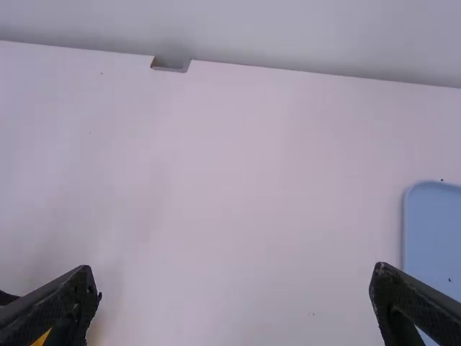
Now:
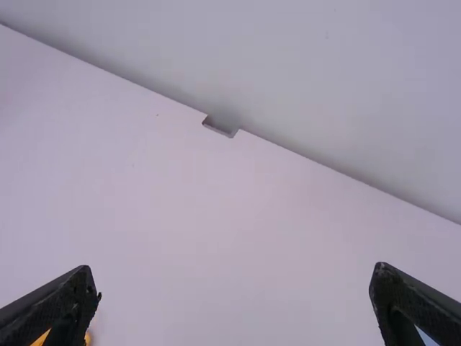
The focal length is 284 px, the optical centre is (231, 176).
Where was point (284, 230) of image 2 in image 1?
[261, 148]
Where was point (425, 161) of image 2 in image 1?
[396, 28]
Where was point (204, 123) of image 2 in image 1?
[152, 66]
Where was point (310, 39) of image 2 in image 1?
out of view
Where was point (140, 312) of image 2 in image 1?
[134, 266]
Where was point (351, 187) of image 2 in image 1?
[324, 84]
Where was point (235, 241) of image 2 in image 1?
[212, 173]
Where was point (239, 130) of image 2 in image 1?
[191, 61]
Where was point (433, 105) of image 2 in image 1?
out of view
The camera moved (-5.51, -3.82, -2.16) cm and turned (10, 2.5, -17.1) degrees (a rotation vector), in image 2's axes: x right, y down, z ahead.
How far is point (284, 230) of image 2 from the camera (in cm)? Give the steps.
Same point in image 1: (261, 148)
Lens distortion: small
Corrected for the turn = (261, 148) rotated by (-10, -2.5, 17.1) degrees = (248, 205)
Disparity in x = 248 - 284 = -36 px
Pixels from centre = 248 - 231 = 17 px
Depth = (focal length * move right - pixels from centre * move ahead) / disparity = (284 * (-5.51) - 17 * (-2.16)) / (-36) = (-1564.84 - (-36.72)) / (-36) = -1528.12 / (-36) = 42.4 cm
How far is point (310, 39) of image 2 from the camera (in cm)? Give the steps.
Same point in image 1: out of view, so can't triangulate
Estimated depth ~ 39.4 cm
